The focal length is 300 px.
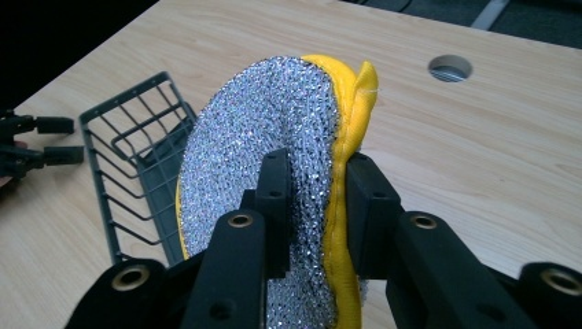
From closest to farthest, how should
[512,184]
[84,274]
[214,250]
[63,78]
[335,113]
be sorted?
[214,250] → [335,113] → [512,184] → [84,274] → [63,78]

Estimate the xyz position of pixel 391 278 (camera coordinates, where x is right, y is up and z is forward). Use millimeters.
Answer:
(26, -29, 75)

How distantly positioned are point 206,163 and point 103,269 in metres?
0.236

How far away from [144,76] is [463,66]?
1.472 feet

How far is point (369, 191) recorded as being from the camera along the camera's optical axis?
77mm

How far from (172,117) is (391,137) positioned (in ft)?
0.927

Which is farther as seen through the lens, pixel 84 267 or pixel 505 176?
pixel 84 267

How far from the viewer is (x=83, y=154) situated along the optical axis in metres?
0.381

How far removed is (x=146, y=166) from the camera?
0.350 meters

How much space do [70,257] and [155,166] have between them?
126mm

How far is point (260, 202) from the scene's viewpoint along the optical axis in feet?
0.250

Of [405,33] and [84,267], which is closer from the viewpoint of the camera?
[84,267]

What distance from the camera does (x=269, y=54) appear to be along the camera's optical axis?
43.9 centimetres

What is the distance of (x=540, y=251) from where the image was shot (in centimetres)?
24.3

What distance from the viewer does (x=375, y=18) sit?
44.4 cm

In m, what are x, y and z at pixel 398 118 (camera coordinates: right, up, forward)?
(0.123, 0.052, 0.338)

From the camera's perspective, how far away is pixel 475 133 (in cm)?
31.1

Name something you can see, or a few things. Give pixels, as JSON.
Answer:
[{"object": "wire basket", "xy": [140, 147]}]
